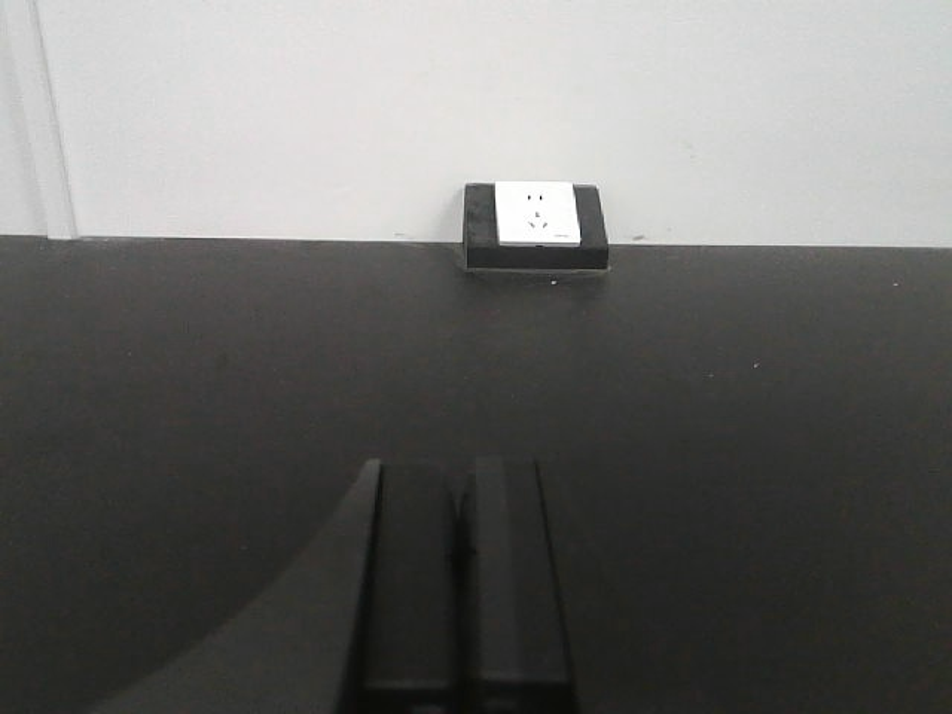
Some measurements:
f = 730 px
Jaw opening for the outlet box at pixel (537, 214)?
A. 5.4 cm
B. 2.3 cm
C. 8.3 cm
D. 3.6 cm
C
